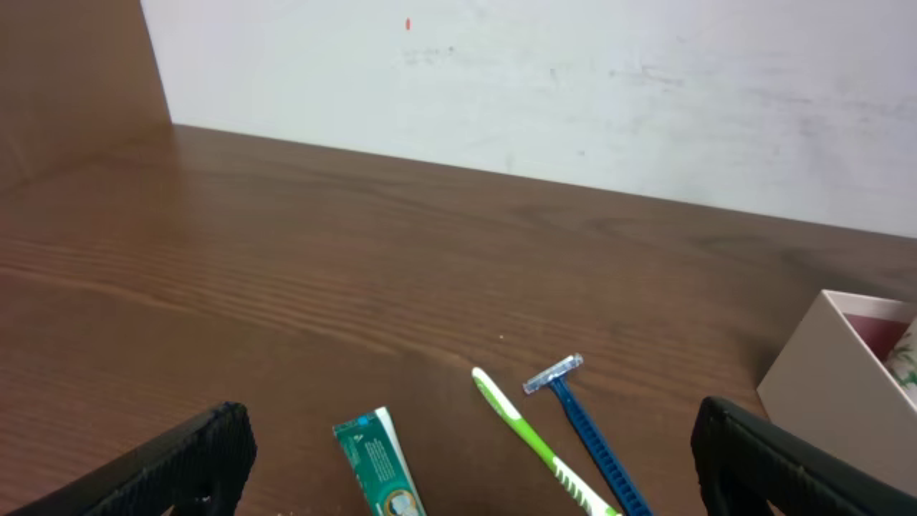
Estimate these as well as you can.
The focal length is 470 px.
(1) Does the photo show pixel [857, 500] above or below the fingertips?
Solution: below
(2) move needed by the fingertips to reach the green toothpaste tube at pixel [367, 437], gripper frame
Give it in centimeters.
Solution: left 5.3 centimeters; down 13.5 centimeters; forward 12.1 centimeters
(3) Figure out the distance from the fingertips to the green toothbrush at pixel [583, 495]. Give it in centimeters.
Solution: ~18.7 centimeters
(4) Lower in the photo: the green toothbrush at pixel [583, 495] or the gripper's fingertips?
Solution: the green toothbrush at pixel [583, 495]
